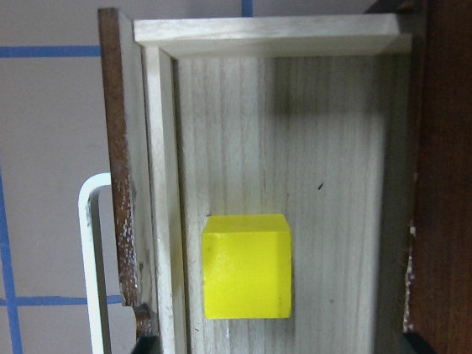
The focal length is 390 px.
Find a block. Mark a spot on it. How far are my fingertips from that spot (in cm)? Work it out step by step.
Where the fingertips would meet: pixel (276, 343), depth ≈ 16.0 cm
Block: pixel (246, 248), depth ≈ 21.4 cm
Ahead = object depth − fingertip depth = 21.4 − 16.0 = 5.4 cm
Right of the fingertips ≈ -1.2 cm
Down from the fingertips ≈ -3.3 cm
Distance = √(ahead² + right² + down²) = √(5.4² + (-1.2)² + (-3.3)²) = 6.4 cm
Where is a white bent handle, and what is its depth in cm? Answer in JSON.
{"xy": [87, 201], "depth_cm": 22.5}
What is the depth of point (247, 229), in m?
0.22
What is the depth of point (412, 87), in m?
0.17
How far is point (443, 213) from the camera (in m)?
0.17
